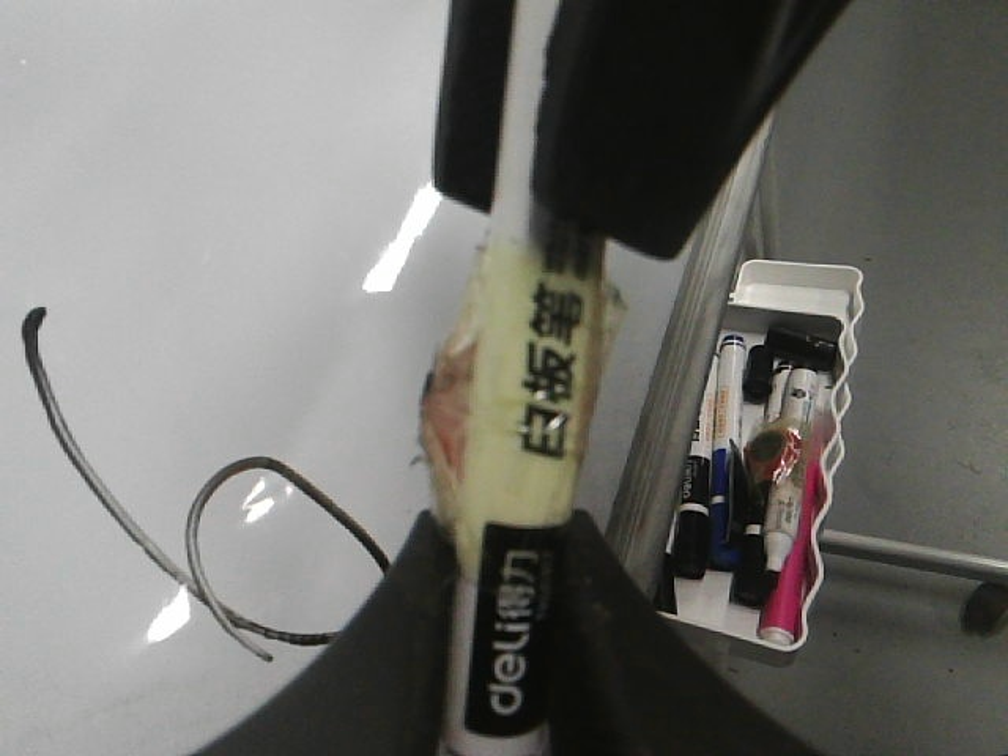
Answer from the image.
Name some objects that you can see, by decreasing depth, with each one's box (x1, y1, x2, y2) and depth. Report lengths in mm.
blue marker: [709, 334, 747, 570]; 468 mm
black marker: [764, 361, 794, 424]; 432 mm
black marker: [732, 428, 786, 608]; 375 mm
pink marker: [758, 458, 825, 646]; 357 mm

